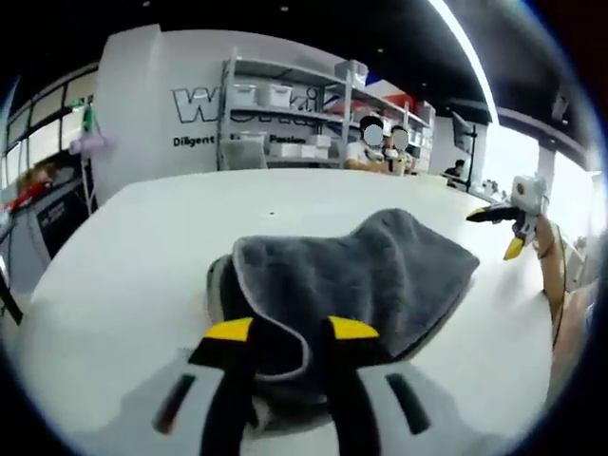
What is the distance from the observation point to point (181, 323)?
151 millimetres

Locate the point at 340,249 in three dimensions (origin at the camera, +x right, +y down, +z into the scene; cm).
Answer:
(4.5, 2.3, 21.8)

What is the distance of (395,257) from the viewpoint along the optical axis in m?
0.198

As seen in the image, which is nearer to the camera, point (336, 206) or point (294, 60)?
point (336, 206)

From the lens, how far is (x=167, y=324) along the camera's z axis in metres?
0.145

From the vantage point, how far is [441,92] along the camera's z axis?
298.7cm

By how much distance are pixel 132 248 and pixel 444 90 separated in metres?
5.462

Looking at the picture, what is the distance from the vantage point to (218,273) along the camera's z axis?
172 millimetres

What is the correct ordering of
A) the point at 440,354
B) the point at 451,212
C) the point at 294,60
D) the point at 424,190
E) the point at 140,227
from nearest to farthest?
the point at 440,354 → the point at 140,227 → the point at 451,212 → the point at 424,190 → the point at 294,60

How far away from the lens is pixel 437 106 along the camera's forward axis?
148.92 inches

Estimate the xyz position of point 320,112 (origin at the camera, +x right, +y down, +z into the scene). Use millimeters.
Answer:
(328, -1796, 2725)

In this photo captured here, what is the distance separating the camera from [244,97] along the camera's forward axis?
5.454 ft

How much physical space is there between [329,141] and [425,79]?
10.122ft

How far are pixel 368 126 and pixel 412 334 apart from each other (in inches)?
70.34

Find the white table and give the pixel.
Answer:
[123, 256]

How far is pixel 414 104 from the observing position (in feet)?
12.905

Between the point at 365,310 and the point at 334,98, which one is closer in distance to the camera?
the point at 365,310

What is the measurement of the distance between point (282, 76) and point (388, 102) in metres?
1.816
